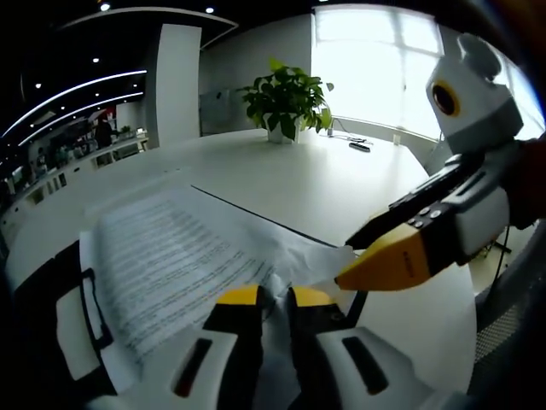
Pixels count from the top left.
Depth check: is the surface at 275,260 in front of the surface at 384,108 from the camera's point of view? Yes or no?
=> yes
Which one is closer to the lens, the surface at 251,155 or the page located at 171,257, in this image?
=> the page located at 171,257
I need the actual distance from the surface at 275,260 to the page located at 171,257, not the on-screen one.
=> ~9.4 centimetres
